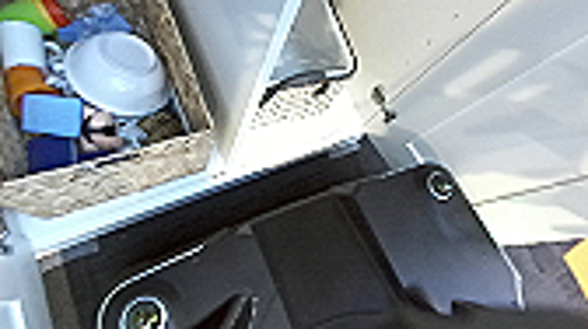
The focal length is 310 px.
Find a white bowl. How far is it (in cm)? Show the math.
Location: (113, 75)
Edges: (83, 93), (155, 57)
Size in the image = sqrt((155 - 83)**2 + (93 - 57)**2) = 80 px
Physical size ~ 13.8 cm
Distance from the camera = focal length * physical size / size in the image = 310 * 13.8 / 80 = 53.5 cm
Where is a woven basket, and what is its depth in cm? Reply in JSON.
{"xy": [50, 194], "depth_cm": 46.7}
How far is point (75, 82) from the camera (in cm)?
54.5
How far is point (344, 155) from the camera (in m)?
0.90
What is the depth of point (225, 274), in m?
0.46
